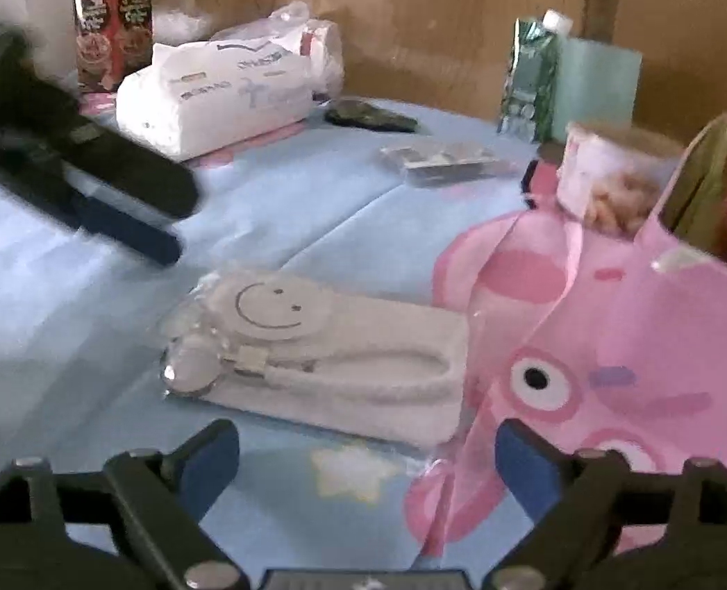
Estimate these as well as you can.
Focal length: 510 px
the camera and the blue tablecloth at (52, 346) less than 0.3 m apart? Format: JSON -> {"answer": true}
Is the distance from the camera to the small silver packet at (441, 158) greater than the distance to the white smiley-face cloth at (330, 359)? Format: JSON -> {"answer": true}
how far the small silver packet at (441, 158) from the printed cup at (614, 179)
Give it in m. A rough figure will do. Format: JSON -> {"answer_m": 0.12}
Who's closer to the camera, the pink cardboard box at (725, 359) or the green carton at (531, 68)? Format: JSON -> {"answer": "pink cardboard box"}
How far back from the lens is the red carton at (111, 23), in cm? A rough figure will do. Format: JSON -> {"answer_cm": 55}
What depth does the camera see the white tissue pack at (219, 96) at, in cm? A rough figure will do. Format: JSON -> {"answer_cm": 32}
